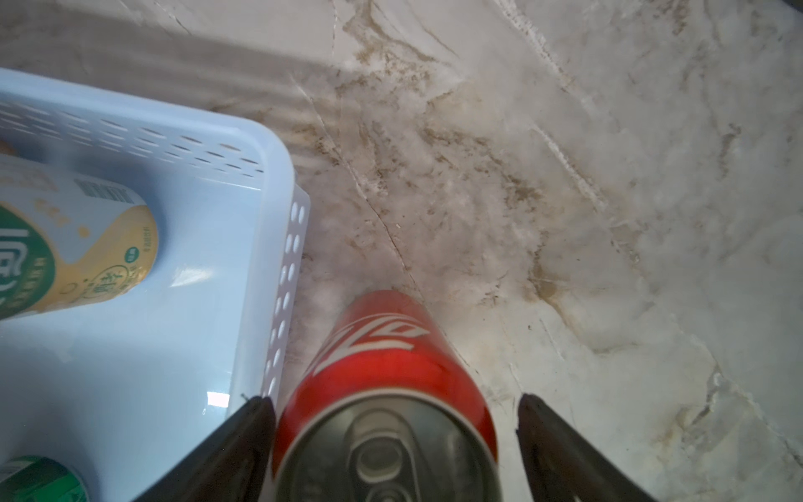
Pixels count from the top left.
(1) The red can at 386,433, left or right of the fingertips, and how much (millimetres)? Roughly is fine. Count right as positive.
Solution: -3
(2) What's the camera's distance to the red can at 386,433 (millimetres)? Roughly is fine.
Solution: 67
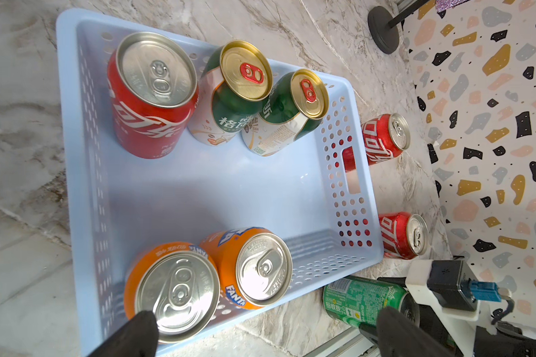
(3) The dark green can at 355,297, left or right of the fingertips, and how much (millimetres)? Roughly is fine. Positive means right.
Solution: +117
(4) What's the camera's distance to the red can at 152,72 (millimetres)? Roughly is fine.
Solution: 162
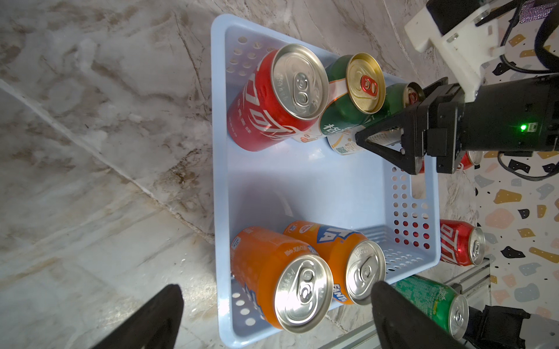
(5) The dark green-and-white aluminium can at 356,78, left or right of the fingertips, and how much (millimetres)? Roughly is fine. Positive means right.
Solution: +74
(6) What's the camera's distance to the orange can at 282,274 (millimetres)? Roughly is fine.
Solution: 141
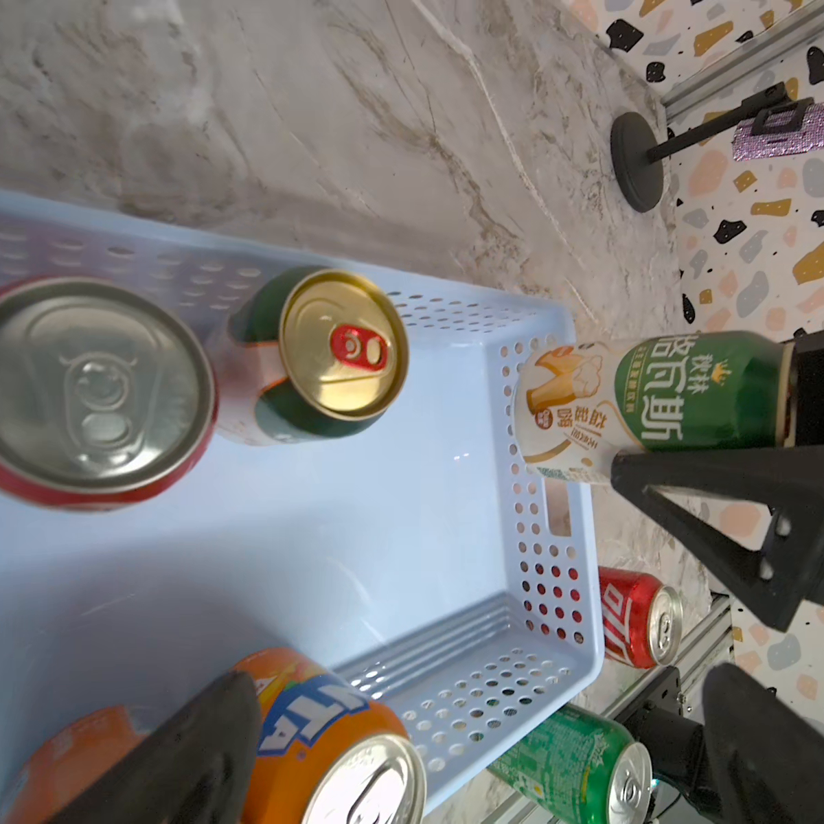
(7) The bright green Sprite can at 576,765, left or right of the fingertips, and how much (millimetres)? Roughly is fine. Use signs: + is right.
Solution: +63
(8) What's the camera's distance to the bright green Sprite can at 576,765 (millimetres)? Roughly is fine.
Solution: 295
